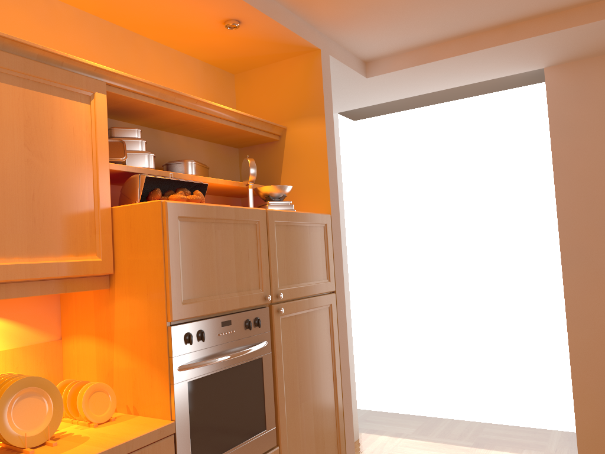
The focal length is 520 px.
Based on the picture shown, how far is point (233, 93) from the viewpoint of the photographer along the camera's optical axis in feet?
10.3

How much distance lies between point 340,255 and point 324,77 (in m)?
0.98

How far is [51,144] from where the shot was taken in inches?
68.7

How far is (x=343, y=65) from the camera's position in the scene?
3.12 m

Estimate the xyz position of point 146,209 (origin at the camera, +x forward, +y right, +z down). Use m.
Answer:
(1.83, -0.55, -0.06)

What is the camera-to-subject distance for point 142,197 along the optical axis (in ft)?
6.91

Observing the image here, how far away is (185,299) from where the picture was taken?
1.84 m

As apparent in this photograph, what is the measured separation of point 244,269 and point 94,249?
582 mm

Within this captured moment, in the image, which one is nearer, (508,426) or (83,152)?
(83,152)

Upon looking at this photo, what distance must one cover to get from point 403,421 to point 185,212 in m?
3.46

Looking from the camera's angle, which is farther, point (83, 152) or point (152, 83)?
point (152, 83)

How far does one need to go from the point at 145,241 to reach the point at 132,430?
618 millimetres

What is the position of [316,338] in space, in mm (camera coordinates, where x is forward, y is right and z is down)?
(2597, 72, 552)

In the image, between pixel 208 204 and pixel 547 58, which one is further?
pixel 547 58

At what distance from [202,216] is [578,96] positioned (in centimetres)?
261

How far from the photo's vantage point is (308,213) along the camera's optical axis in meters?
2.61

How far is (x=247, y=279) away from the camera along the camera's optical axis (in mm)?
2155

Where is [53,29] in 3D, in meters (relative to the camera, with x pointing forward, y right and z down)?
(2.15, -1.02, -0.81)

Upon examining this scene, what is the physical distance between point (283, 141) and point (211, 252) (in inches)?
46.3

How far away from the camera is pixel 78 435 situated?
165cm

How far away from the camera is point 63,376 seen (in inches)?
80.9

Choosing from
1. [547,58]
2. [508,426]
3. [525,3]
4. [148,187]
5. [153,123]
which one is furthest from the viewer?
[508,426]

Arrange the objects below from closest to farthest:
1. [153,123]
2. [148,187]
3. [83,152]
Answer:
[83,152]
[148,187]
[153,123]
